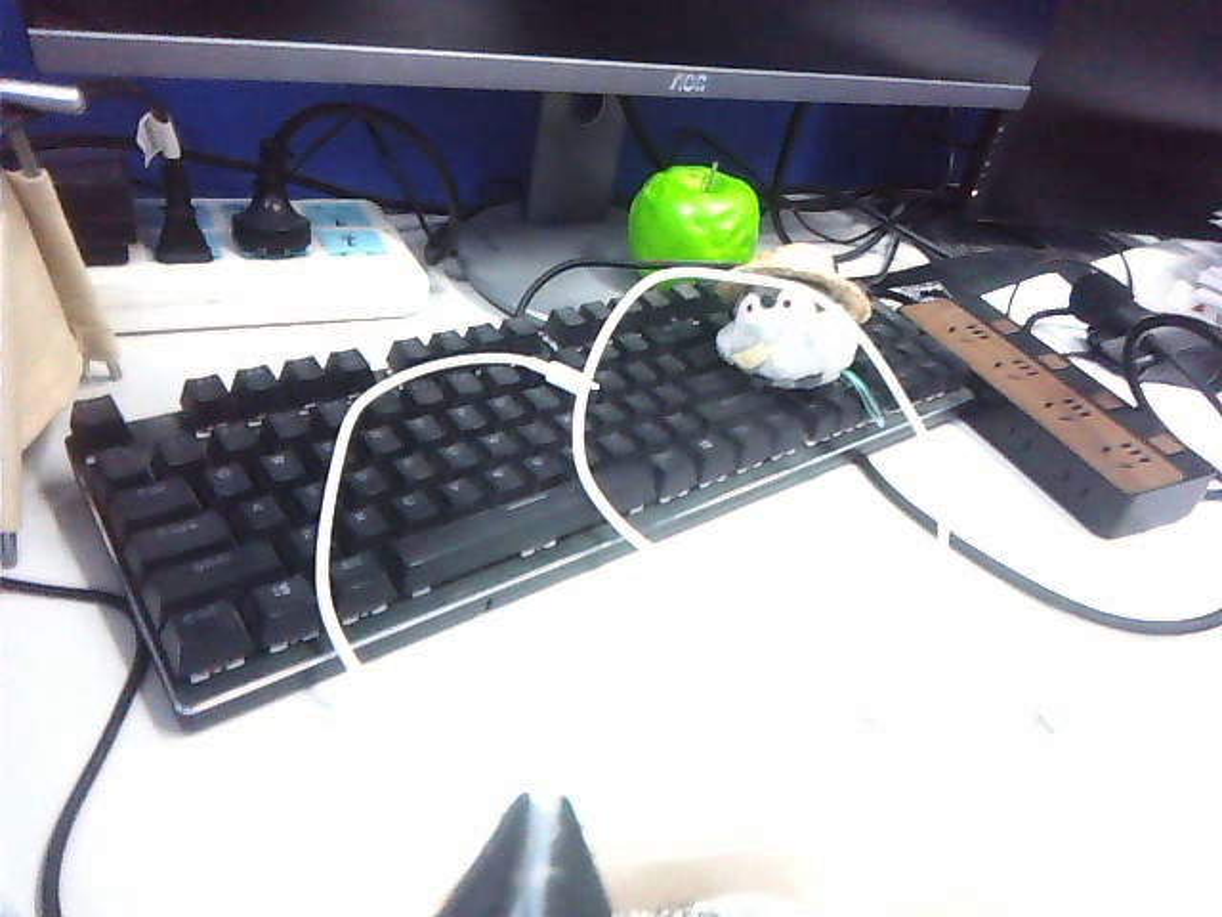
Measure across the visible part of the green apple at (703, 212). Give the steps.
True span ≈ 7.7 cm
Edges: (631, 210), (759, 215)
Span in pixels = √((759 - 631)² + (215 - 210)²) = 128 px
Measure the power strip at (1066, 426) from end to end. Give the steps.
True span ≈ 19.8 cm
Edges: (921, 302), (1175, 519)
Span in pixels = √((1175 - 921)² + (519 - 302)²) = 334 px
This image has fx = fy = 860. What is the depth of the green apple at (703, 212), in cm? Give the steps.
Depth = focal length × true span / span in pixels = 860 × 7.7 / 128 = 51.7 cm
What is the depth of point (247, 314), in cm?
44.8
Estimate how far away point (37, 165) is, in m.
0.296
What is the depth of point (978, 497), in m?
0.455
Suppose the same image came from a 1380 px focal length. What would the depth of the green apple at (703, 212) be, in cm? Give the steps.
Depth = focal length × true span / span in pixels = 1380 × 7.7 / 128 = 83.0 cm
